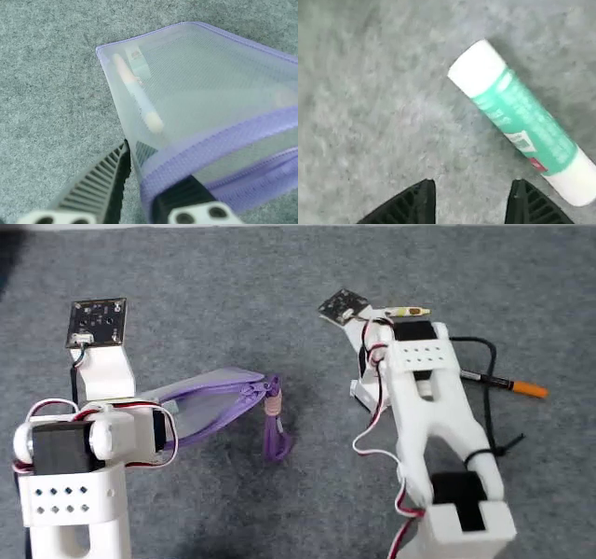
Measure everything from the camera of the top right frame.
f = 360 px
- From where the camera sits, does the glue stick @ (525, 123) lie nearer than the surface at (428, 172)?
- yes
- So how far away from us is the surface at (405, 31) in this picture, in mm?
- 151 mm
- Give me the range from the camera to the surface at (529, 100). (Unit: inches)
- 5.7 in
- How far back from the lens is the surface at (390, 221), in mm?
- 106 mm
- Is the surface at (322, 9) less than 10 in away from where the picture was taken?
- yes
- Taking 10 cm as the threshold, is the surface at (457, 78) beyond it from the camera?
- yes
